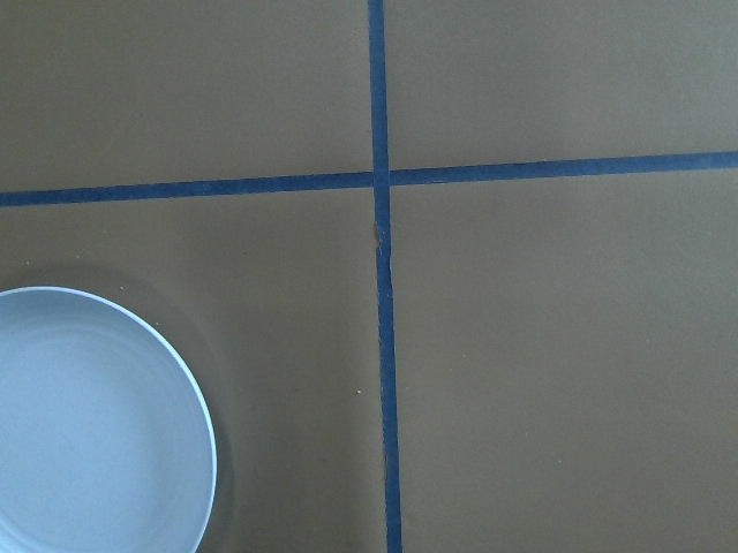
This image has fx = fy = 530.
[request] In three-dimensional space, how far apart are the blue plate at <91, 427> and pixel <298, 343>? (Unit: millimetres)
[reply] 158
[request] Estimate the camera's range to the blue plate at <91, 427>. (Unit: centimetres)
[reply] 37.3
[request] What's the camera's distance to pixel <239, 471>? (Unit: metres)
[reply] 0.370
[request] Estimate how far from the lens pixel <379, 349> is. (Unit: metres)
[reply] 0.358
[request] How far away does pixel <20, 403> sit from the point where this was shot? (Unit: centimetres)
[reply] 37.6
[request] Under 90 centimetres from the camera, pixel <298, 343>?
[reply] yes
